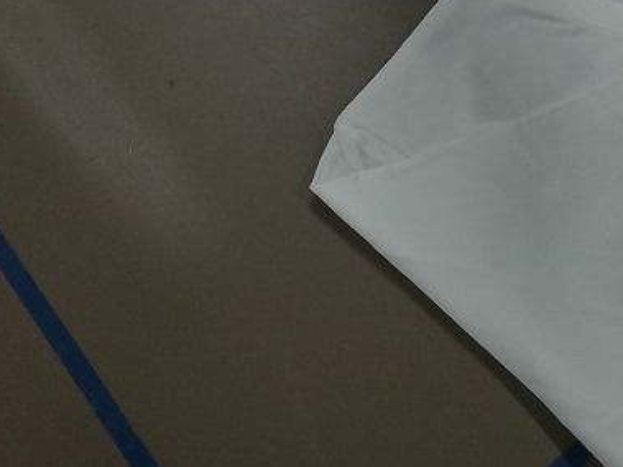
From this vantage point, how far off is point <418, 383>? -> 37 cm
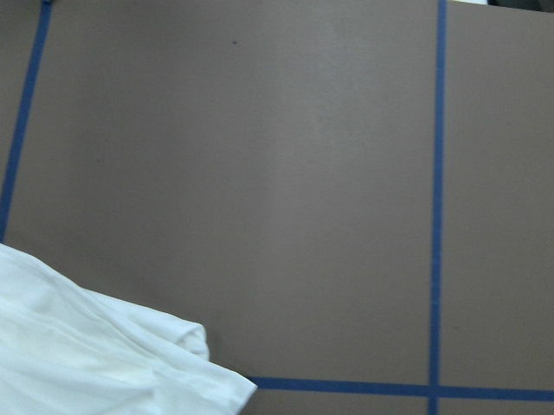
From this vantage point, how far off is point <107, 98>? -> 38 cm
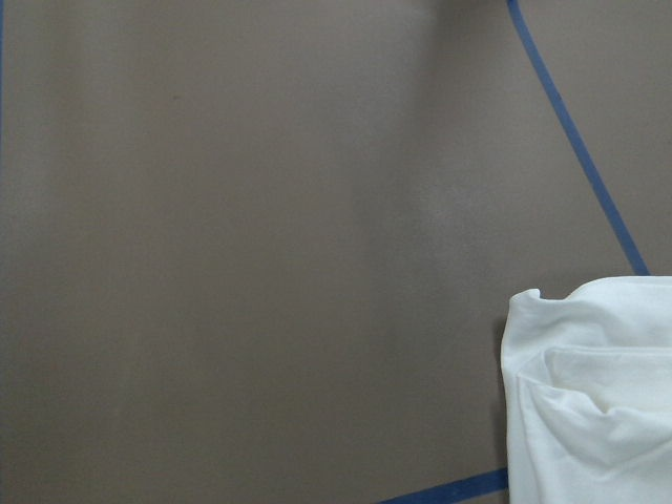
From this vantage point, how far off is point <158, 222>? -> 31 cm
